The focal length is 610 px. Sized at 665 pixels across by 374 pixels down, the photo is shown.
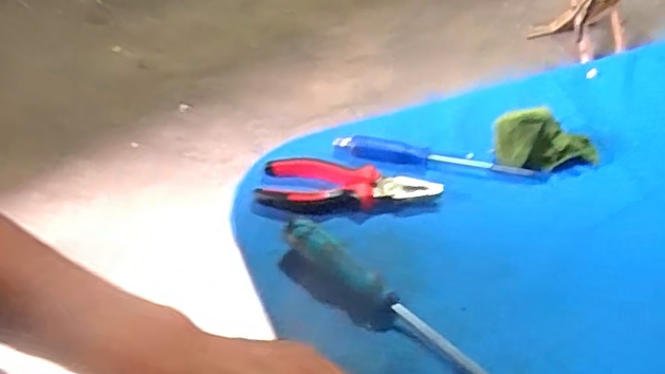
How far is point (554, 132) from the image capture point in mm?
567

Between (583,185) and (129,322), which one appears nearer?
(129,322)

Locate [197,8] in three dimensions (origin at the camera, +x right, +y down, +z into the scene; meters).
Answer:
(-0.426, -0.584, 2.144)

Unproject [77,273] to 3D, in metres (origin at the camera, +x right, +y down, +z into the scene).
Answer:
(-0.148, 0.052, 0.394)

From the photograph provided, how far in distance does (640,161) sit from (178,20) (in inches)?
68.69

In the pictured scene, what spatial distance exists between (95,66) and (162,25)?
0.770ft

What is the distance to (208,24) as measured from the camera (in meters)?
2.078

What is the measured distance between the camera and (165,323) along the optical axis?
1.219ft

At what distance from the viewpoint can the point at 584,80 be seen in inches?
27.12

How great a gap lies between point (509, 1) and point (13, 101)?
57.06 inches

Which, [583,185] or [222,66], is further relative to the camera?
[222,66]

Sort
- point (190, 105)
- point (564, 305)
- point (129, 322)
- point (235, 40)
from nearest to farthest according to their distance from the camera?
point (129, 322), point (564, 305), point (190, 105), point (235, 40)

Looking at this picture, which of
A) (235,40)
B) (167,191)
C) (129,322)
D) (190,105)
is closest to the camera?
(129,322)

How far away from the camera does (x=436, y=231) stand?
531 millimetres

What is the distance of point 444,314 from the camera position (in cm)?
46.5

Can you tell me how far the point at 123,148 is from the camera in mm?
1619

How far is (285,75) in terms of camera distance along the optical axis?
6.276ft

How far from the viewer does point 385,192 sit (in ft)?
1.788

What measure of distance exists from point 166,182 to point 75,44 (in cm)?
70.6

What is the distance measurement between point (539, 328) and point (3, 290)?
13.86 inches

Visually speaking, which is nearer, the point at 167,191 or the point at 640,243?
the point at 640,243

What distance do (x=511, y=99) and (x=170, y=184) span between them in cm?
105.8

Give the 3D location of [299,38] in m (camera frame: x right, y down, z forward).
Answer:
(-0.092, -0.477, 2.037)
